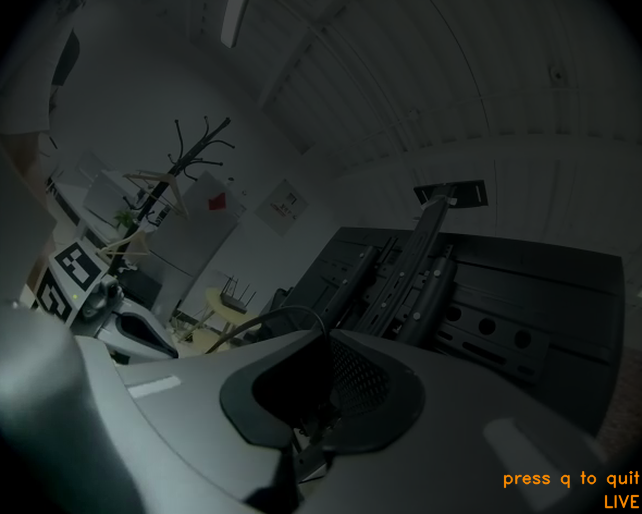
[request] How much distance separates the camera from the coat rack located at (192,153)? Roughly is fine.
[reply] 27 in.
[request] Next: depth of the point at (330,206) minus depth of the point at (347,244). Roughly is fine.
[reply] 64 in.
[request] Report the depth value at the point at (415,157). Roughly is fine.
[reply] 52 in.
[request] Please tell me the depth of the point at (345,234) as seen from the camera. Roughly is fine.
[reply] 36 in.
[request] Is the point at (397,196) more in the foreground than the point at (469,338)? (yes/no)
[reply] No.
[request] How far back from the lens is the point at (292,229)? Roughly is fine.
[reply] 85 in.
